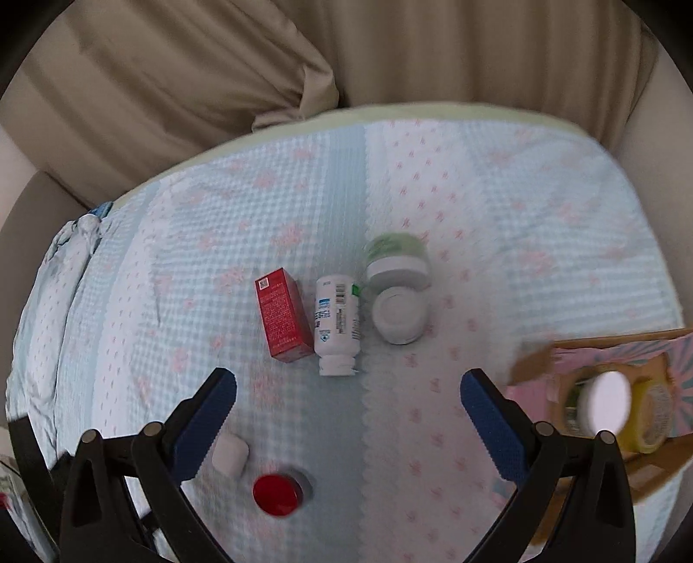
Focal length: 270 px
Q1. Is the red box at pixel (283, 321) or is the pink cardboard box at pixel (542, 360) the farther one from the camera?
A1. the red box

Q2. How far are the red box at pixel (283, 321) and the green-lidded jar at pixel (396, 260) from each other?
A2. 13.6 cm

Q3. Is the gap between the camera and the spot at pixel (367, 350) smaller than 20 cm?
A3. no

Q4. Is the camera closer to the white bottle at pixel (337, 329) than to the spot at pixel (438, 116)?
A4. yes

